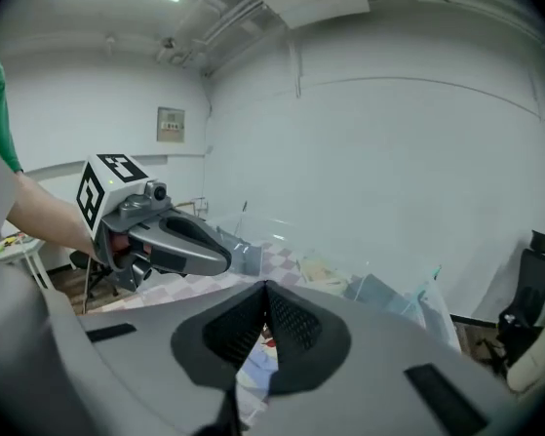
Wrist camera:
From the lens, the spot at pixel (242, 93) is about 167.2 cm away.
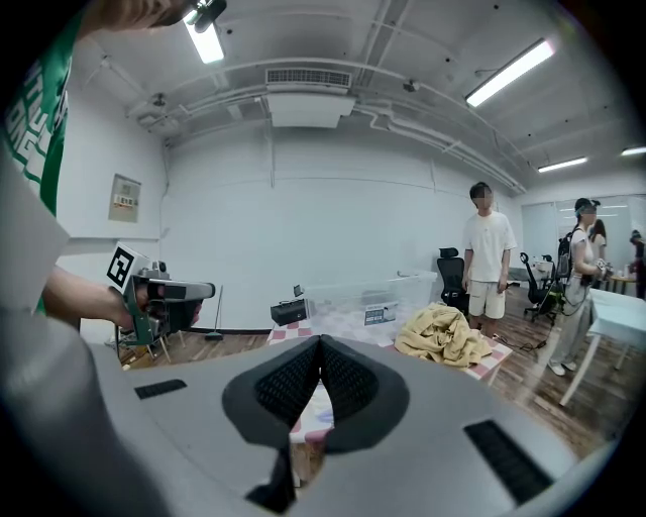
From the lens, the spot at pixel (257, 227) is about 185.1 cm away.
